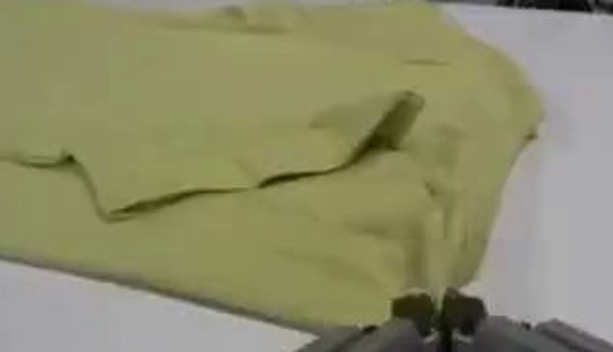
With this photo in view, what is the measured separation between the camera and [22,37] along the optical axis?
0.517 meters

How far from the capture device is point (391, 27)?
0.496 m

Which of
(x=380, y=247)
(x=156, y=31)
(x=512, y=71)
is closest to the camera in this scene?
(x=380, y=247)

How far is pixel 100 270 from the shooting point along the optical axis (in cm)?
26.9

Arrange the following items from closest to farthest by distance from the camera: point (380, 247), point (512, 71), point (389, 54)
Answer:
point (380, 247)
point (512, 71)
point (389, 54)

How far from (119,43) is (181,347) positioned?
323 mm

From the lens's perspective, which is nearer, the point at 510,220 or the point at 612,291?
the point at 612,291

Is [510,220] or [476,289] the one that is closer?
[476,289]

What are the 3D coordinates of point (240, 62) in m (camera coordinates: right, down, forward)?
(-0.043, -0.079, 0.453)

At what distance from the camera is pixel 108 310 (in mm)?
250

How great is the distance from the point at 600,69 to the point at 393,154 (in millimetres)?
189

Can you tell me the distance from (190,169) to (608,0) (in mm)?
960

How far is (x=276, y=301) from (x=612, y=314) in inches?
4.96

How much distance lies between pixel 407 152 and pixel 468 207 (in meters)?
0.061

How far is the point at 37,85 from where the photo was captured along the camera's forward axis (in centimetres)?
43.5

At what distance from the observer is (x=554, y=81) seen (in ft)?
1.317

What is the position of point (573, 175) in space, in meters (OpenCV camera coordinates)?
(0.135, -0.001, 0.304)

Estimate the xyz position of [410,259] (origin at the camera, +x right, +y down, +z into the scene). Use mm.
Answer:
(43, 34, 258)

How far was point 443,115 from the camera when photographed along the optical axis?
36.2 centimetres

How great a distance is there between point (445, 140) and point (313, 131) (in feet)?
0.240

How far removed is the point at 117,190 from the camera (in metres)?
0.316

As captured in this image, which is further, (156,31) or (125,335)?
(156,31)

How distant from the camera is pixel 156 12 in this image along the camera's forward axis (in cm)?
55.2
